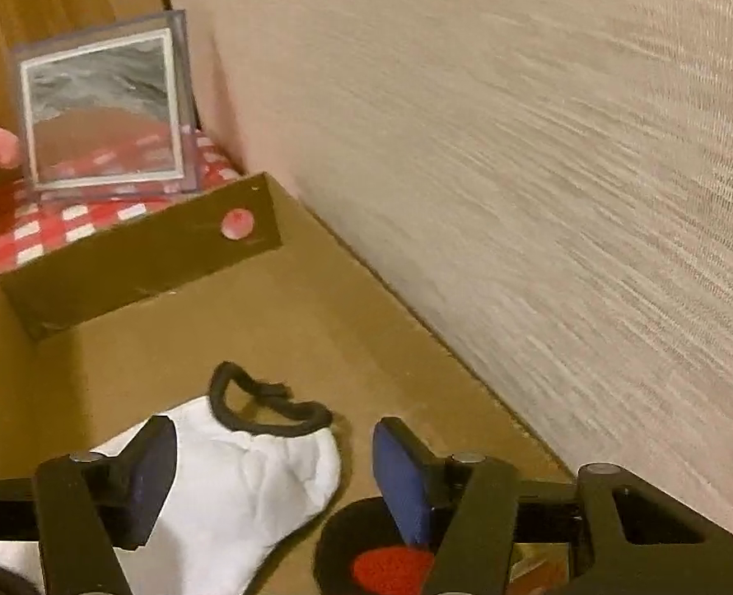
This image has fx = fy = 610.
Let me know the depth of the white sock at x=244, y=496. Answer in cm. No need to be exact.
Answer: roughly 27 centimeters
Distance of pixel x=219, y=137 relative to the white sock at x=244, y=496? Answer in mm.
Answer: roughly 481 millimeters
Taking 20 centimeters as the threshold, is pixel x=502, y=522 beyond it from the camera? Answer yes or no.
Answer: no
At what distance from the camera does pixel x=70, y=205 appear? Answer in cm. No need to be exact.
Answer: roughly 58 centimeters
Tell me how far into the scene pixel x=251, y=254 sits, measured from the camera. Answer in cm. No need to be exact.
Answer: roughly 45 centimeters
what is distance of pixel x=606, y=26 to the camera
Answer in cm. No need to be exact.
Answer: roughly 13 centimeters
